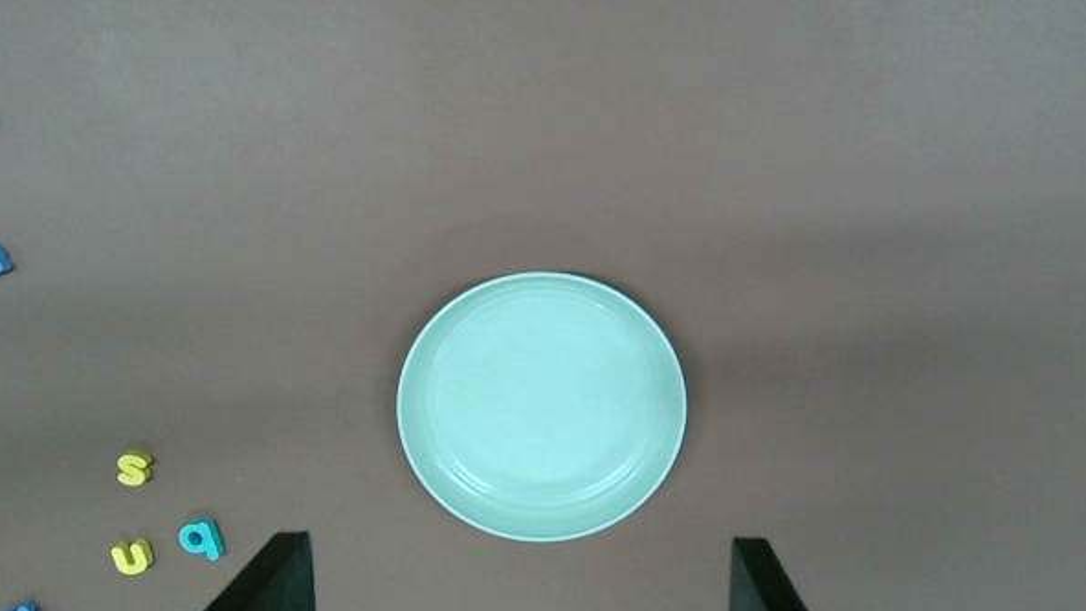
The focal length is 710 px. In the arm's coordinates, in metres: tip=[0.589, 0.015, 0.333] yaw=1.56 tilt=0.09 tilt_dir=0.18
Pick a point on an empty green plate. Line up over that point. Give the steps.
Empty green plate: pixel (538, 430)
Going straight down, the gripper lands at: (546, 284)
Offset right in the picture ≈ -0.008 m
Offset up in the picture ≈ -0.109 m
Picture right, in the arm's axes = (cos(yaw), sin(yaw)) = (cos(1.56), sin(1.56)) = (0.011, 1.000)
Picture up, in the arm's axes = (-sin(yaw), cos(yaw)) = (-1.000, 0.011)
Move = offset right × picture right + offset up × picture up = -0.008 × (0.011, 1.000) + (-0.109) × (-1.000, 0.011) = (0.109, -0.009) m
New position = tip + move = (0.589, 0.015) + (0.109, -0.009) = (0.698, 0.006) m
Length of the move = √(0.109² + (-0.009)²) = 0.109 m
Already lined up (within 0.02 m)? 0.109 ≥ 0.02, so no
